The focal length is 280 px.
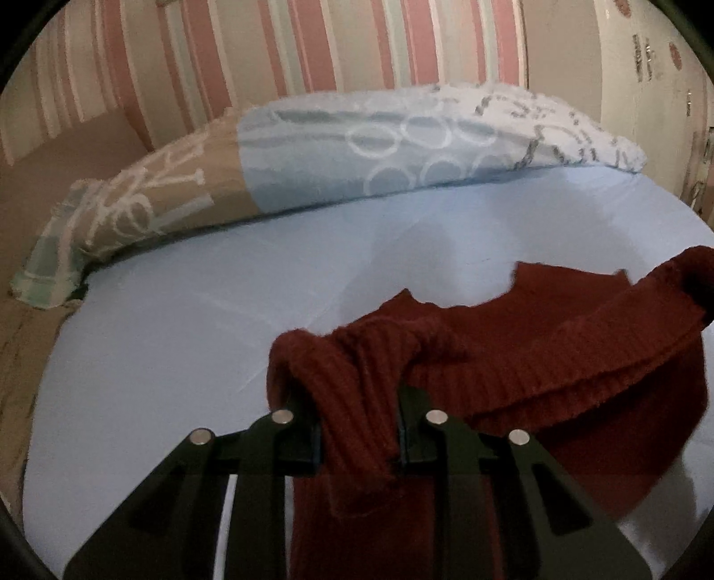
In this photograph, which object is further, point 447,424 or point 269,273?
point 269,273

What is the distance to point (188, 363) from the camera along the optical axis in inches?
10.33

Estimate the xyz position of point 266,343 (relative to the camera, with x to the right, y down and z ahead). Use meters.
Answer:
(-0.094, 0.053, 0.272)

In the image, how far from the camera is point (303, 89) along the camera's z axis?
104.5cm

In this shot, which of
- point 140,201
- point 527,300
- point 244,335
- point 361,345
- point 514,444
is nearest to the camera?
point 514,444

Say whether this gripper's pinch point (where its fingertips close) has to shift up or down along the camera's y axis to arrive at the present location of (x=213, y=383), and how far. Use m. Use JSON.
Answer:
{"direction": "down", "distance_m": 0.058}

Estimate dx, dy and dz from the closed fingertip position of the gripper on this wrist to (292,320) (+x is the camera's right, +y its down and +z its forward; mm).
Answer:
(-70, -5, 159)

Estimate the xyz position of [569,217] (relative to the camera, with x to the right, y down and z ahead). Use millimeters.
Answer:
(358, -127, 350)

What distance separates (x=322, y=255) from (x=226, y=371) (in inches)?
7.56

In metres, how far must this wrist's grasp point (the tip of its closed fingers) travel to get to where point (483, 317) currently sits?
0.162

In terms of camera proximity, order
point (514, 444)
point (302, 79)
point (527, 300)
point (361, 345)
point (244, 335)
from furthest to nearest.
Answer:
point (302, 79), point (244, 335), point (527, 300), point (361, 345), point (514, 444)

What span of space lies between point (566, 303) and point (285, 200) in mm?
440

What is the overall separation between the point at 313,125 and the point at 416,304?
0.373 m

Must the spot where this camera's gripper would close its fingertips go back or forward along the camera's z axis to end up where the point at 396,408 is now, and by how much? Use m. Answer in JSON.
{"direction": "back", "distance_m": 0.046}

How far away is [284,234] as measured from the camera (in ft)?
1.380

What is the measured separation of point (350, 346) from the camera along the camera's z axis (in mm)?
109

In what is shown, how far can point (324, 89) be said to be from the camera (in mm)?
1062

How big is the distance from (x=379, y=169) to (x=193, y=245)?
1.216 ft

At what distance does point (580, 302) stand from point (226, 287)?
43.5 centimetres

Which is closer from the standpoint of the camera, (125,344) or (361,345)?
(361,345)

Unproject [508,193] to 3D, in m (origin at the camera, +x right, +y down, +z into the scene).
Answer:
(0.270, -0.177, 0.419)

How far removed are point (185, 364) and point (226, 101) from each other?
4.460 feet

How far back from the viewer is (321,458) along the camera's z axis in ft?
0.229

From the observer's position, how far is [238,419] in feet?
0.698

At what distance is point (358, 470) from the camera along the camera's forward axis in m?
0.070

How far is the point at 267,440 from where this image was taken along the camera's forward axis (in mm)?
66
